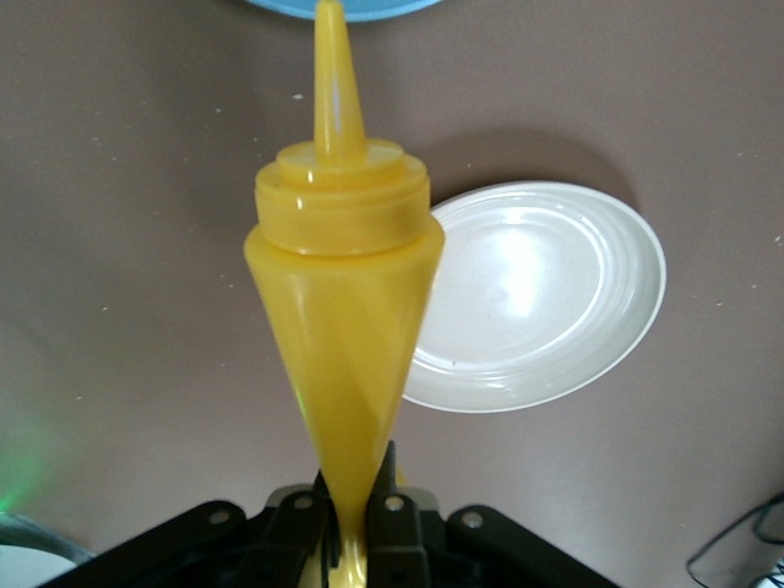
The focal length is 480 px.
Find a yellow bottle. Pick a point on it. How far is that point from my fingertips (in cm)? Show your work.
Where the fingertips would meet: pixel (363, 468), depth ≈ 16.4 cm
Yellow bottle: pixel (344, 245), depth ≈ 10.0 cm
Forward = object depth - fingertip depth = 10.0 - 16.4 = -6.4 cm
Right of the fingertips ≈ 0.0 cm
Down from the fingertips ≈ -7.0 cm
Total distance = √(forward² + right² + down²) = √((-6.4)² + 0.0² + (-7.0)²) = 9.5 cm
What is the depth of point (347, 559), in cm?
12.2
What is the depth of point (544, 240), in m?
0.29
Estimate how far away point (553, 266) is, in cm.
30.5
